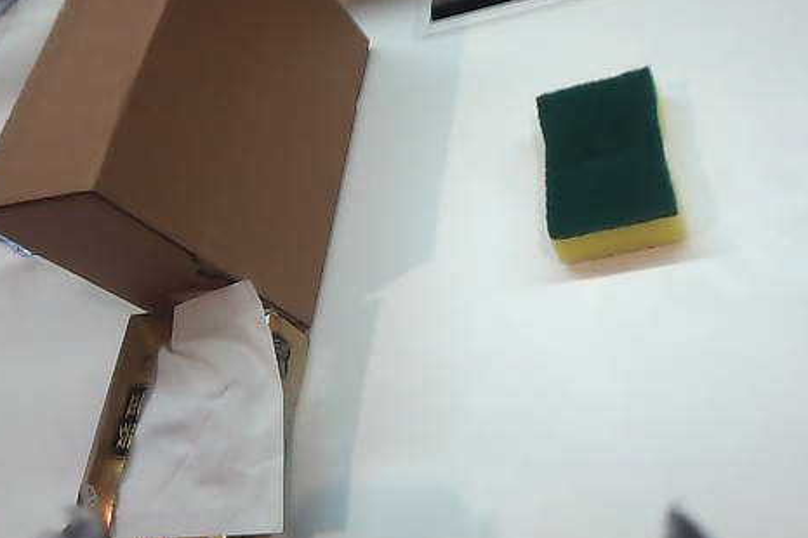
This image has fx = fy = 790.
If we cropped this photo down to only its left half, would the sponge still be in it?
no
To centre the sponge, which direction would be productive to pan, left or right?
right
